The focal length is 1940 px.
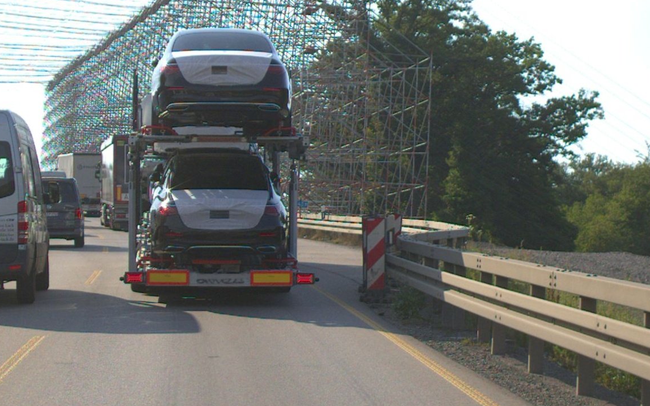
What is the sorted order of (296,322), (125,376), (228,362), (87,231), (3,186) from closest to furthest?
1. (125,376)
2. (228,362)
3. (296,322)
4. (3,186)
5. (87,231)

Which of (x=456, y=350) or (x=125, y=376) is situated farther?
(x=456, y=350)

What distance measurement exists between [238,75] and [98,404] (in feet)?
38.2

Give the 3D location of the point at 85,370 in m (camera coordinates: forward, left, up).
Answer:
(16.57, 2.04, -1.42)

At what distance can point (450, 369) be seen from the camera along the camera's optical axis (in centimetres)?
1698

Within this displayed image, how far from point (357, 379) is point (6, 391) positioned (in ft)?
9.77

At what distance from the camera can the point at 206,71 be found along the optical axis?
2522cm

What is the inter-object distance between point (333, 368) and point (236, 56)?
8.97 meters

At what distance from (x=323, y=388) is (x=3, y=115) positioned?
429 inches

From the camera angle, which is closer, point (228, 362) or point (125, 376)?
point (125, 376)

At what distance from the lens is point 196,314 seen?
80.9 ft

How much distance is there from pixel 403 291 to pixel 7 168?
610 centimetres

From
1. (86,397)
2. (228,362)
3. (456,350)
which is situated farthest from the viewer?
(456,350)

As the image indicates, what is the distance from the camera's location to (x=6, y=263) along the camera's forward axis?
81.6 ft

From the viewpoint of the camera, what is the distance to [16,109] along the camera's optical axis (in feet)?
82.5

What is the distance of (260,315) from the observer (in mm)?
24834

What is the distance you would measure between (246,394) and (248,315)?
10.4 metres

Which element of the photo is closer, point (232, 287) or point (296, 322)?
point (296, 322)

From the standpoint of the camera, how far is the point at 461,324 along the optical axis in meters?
22.9

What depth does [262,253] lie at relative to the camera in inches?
1000

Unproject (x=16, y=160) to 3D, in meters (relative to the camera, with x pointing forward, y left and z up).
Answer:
(25.00, 3.98, 0.55)

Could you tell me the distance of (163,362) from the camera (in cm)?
1745

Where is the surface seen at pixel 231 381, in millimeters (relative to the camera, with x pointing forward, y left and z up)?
(15701, 759, -1438)
